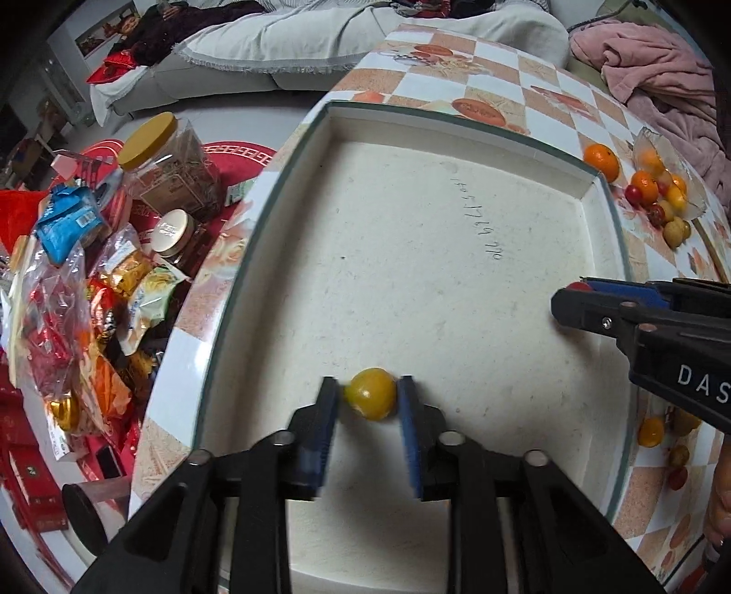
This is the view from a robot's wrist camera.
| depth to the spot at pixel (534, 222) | 156 millimeters |
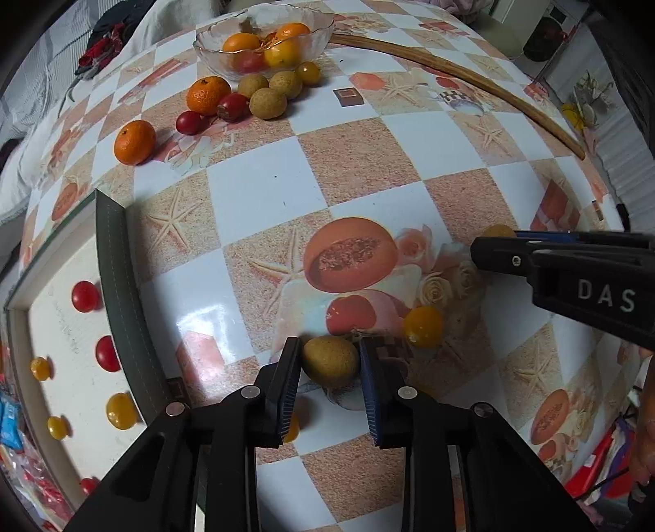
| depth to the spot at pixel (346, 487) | 111 millimeters |
